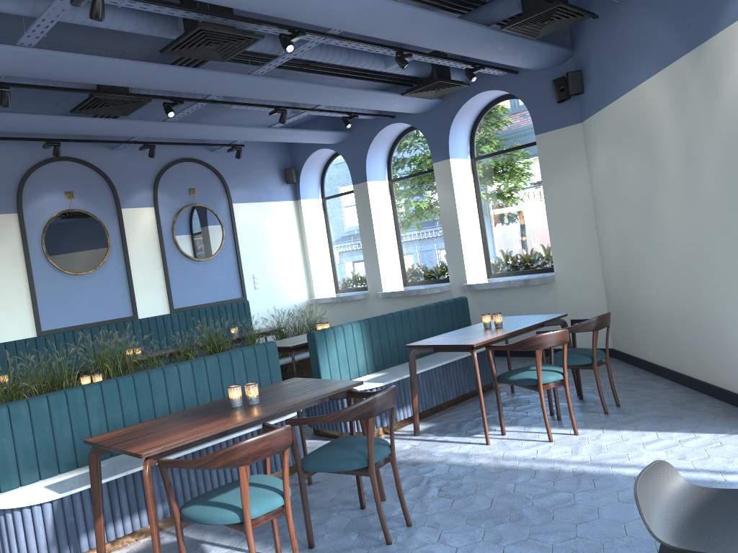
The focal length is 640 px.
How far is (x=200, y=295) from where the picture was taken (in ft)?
31.1

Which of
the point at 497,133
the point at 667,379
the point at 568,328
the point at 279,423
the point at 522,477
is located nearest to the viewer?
the point at 522,477

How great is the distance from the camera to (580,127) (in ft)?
23.7

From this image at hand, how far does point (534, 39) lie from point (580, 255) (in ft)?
8.10

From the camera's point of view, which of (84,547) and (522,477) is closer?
(84,547)

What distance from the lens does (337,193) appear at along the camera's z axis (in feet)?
35.7

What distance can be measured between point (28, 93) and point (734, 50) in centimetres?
693

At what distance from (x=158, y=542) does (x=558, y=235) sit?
5.89m

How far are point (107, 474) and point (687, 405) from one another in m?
4.23

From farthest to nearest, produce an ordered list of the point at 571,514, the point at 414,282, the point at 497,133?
the point at 414,282, the point at 497,133, the point at 571,514

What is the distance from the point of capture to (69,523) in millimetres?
3579

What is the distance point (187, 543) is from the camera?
373 cm

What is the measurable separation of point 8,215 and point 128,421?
4764 millimetres

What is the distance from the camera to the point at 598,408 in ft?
17.3

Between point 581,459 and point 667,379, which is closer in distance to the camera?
point 581,459

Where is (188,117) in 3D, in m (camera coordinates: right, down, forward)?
(-2.59, -2.29, 9.16)

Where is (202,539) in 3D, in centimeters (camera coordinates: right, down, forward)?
(-98, 155, 376)

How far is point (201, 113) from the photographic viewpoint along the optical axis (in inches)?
357

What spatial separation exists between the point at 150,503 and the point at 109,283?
20.3 feet

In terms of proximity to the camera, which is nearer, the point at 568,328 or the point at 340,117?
the point at 568,328

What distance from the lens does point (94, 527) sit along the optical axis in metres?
3.42

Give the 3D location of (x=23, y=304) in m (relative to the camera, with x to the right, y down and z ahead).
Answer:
(-4.21, 0.34, 7.79)

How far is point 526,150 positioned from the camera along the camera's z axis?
326 inches
